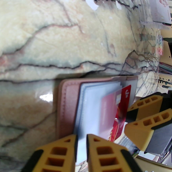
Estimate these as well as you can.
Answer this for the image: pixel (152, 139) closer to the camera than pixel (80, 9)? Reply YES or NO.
NO
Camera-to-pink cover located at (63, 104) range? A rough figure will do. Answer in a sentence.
The pink cover located at (63, 104) sits about 77 millimeters away.
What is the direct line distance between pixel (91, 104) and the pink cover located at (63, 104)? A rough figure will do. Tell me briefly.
Best guess: 25 millimeters.
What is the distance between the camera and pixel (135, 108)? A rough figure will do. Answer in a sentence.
I'd estimate 139 millimeters.
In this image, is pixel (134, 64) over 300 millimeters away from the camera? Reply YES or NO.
NO
